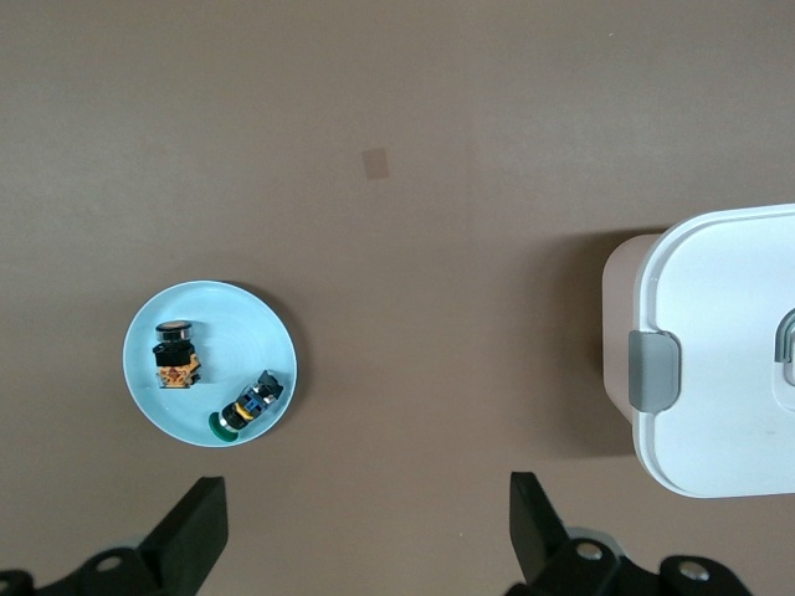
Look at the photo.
[request] Confirm or deny: the plate is wider than 3.3 inches. Return a boolean.
[reply] true
